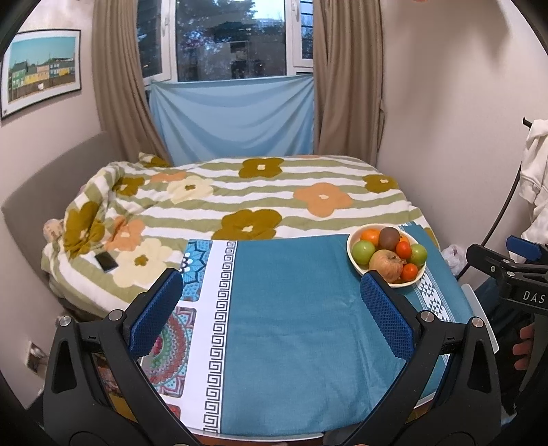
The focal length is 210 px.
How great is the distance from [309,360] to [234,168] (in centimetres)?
117.2

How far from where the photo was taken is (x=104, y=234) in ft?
2.409

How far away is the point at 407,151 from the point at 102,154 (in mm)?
2114

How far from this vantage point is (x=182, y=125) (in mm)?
1462

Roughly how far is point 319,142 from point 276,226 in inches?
38.37

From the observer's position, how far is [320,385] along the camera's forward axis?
0.231m

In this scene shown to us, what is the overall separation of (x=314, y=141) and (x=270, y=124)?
368mm

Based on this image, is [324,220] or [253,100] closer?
[324,220]

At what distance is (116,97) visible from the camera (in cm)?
111.4

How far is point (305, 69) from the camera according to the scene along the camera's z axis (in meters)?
1.329

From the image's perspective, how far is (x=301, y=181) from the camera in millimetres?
1131

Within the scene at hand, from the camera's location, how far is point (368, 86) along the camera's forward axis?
124.7cm

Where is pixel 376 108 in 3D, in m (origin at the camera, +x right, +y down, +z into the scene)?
(0.764, -0.743, 1.275)

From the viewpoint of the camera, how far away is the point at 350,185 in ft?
3.589

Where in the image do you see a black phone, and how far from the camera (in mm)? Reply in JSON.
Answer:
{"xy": [106, 262], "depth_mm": 647}

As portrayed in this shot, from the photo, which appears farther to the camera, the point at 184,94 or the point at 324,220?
the point at 184,94

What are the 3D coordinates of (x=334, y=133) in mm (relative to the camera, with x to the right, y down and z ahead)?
(468, -572, 1461)

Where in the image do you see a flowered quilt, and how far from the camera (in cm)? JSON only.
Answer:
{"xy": [257, 199], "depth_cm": 100.3}
